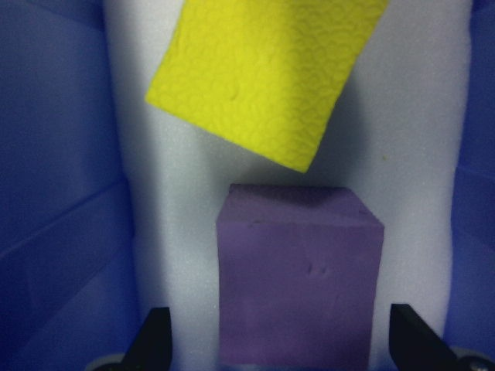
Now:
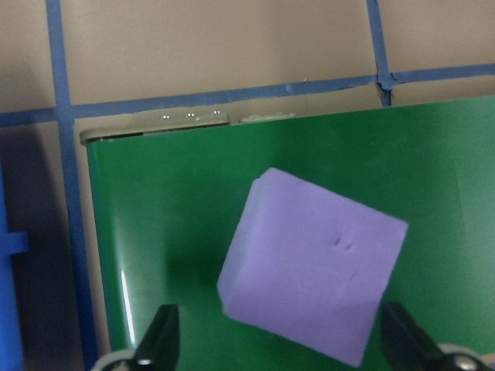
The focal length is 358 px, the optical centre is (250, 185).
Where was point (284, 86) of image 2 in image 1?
out of view
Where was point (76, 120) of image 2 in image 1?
out of view
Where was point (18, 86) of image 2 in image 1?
out of view
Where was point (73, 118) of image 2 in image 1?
out of view
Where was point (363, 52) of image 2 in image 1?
out of view
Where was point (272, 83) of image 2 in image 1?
out of view
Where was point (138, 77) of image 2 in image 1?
out of view
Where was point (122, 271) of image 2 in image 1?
out of view
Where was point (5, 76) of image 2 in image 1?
out of view
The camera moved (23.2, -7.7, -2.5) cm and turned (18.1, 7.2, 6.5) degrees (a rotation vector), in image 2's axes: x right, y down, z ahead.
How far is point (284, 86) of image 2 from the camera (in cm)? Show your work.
Same point in image 1: out of view, so can't triangulate
Depth ≈ 27.1 cm
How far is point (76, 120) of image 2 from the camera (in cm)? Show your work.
Same point in image 1: out of view, so can't triangulate
Depth ≈ 25.5 cm
